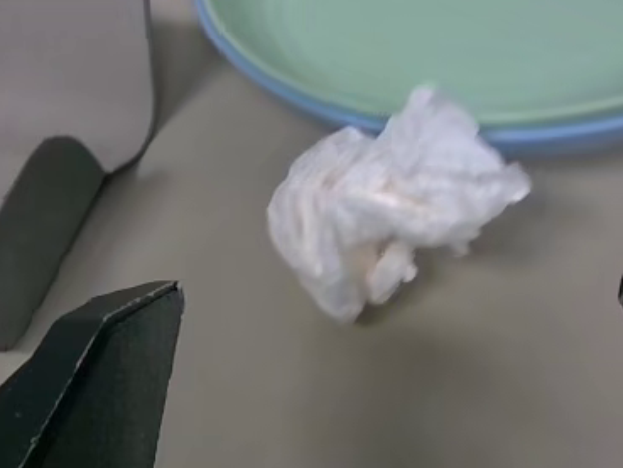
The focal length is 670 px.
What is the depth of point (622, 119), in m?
0.144
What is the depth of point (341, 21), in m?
0.215
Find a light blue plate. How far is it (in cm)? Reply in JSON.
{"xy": [569, 136], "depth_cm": 14.5}
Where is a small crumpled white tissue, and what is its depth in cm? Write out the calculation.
Pixel: (389, 203)
Endpoints: (286, 262), (485, 140)
Span in the image = √((485 - 286)² + (262 - 140)²) = 233 px
Physical span ≈ 5.1 cm
Depth = focal length × physical span / span in the image = 670 × 5.1 / 233 = 14.7 cm
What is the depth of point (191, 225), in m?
0.181
